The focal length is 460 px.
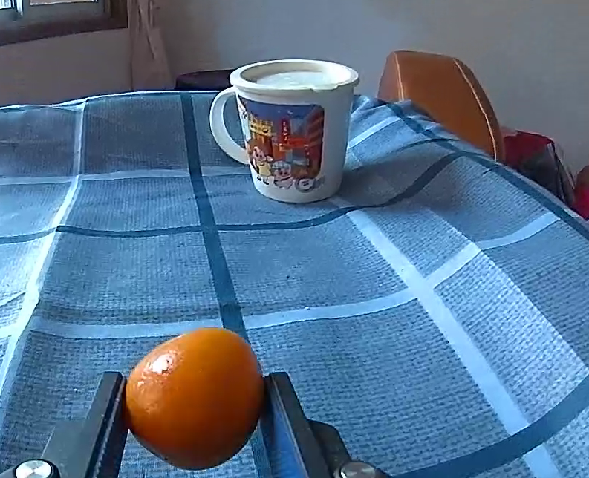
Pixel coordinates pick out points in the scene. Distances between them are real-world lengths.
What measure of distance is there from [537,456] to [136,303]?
202 mm

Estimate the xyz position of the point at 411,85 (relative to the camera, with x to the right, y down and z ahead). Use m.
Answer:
(0.342, -0.423, 1.202)

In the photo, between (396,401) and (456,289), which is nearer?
(396,401)

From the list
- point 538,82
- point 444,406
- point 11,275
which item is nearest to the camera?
point 444,406

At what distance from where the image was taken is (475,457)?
153 mm

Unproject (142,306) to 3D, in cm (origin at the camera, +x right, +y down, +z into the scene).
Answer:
(-7.7, 3.5, 22.1)

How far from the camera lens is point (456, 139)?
35.9 centimetres

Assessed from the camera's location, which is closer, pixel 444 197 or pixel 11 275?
pixel 11 275

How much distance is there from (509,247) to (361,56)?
2.235 metres

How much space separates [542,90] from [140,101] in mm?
2316

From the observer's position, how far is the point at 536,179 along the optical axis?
1304 mm

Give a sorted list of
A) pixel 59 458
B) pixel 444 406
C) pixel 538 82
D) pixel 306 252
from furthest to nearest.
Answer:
pixel 538 82 > pixel 306 252 > pixel 444 406 > pixel 59 458

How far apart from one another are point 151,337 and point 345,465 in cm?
14.3

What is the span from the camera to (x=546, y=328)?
0.180 m

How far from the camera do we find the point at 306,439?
3.54 inches

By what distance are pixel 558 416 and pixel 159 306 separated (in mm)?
196

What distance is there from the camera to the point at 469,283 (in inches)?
8.90

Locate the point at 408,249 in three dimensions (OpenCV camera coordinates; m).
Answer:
(0.069, 0.005, 0.269)

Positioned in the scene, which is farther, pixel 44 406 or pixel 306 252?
pixel 306 252

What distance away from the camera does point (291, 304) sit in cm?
23.5

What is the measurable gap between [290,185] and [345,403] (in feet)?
0.665

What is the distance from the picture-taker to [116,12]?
2024mm

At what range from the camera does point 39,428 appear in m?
0.141
